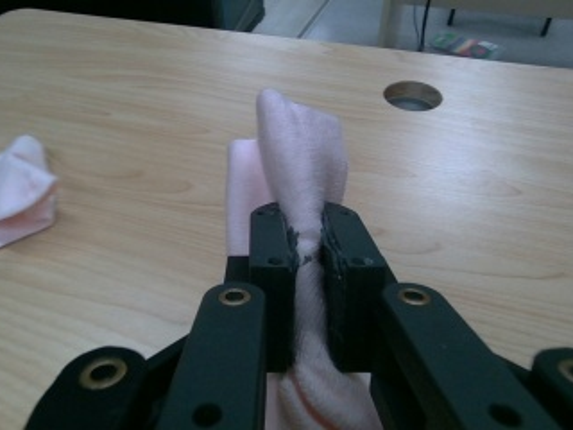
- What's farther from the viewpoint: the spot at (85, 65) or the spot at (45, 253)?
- It would be the spot at (85, 65).
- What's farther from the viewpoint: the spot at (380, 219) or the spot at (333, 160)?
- It would be the spot at (380, 219).
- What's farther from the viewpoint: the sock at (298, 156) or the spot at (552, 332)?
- It would be the spot at (552, 332).
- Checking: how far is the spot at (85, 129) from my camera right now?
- Roughly 12.7 inches.
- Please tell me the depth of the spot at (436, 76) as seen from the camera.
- About 14.5 inches.
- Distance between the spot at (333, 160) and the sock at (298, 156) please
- My estimate is 0.6 inches.
